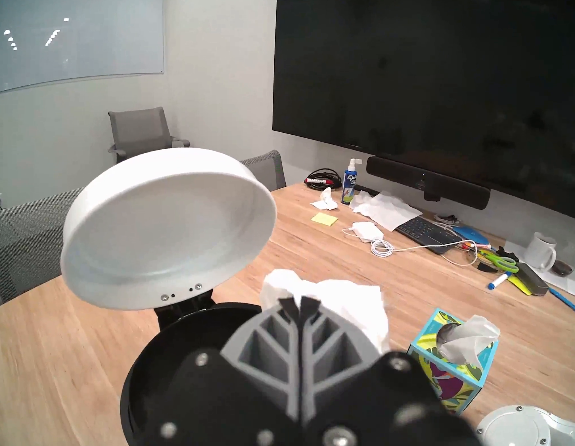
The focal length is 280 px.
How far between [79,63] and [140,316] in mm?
2144

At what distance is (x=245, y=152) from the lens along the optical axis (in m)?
1.820

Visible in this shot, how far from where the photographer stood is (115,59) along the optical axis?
190.4 cm

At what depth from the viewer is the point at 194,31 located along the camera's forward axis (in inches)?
70.82

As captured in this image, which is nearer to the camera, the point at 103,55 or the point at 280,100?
the point at 280,100

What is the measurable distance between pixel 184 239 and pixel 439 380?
0.393 m

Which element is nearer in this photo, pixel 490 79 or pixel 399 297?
pixel 399 297

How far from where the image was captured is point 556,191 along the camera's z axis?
0.686m

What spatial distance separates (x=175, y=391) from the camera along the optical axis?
6.5cm

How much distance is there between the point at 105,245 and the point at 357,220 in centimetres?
89.7

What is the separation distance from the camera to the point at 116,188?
154 millimetres

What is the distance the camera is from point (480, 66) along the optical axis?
0.735 meters

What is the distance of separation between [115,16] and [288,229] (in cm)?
218.6

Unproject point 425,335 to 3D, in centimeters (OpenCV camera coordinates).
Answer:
(20.9, 17.1, 39.2)

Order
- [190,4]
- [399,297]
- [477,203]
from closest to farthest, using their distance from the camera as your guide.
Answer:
[399,297]
[477,203]
[190,4]

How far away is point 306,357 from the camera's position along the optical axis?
0.085m

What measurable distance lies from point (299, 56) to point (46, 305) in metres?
1.257

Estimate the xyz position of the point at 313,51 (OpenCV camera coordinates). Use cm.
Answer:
(10.7, -72.0, 111.5)

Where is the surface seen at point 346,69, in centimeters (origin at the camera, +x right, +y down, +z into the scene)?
(22.9, -60.4, 104.5)

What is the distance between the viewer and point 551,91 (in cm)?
61.8

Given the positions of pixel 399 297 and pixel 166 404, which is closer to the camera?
pixel 166 404

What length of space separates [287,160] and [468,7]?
109.4 cm

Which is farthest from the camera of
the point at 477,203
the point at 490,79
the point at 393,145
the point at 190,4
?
the point at 190,4
